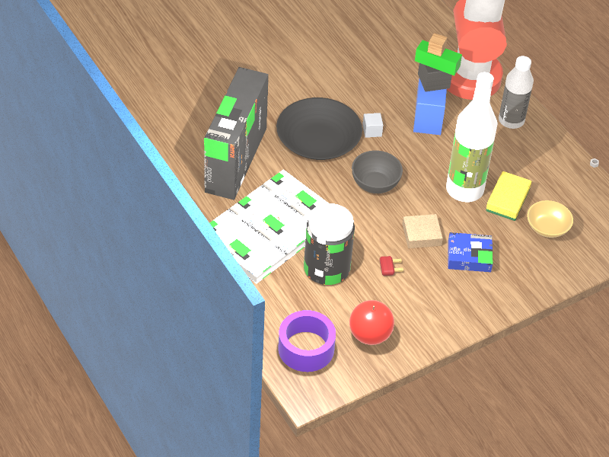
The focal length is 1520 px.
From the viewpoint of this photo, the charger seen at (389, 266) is 2.9 m away.
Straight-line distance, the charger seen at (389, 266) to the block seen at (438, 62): 0.4 m.
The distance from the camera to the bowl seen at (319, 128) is 3.1 m.
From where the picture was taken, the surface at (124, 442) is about 3.4 m away.
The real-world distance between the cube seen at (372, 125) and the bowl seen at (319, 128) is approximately 0.1 m.
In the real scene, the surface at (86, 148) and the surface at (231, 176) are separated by 0.3 m, point to point.
